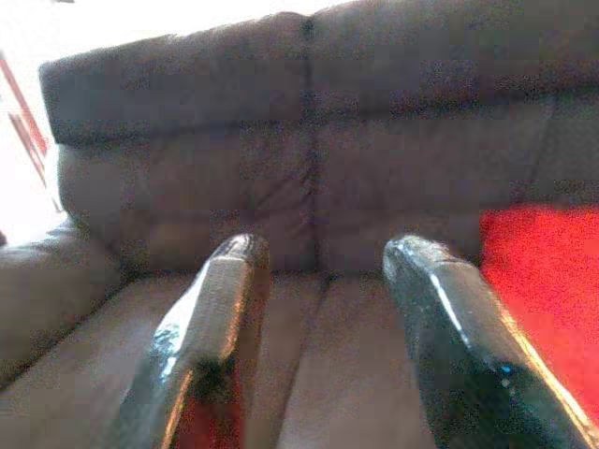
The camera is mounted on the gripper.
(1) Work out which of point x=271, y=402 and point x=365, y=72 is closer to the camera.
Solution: Point x=271, y=402
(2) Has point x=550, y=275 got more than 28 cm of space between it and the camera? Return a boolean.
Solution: True
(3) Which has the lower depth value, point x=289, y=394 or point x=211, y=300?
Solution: Point x=211, y=300
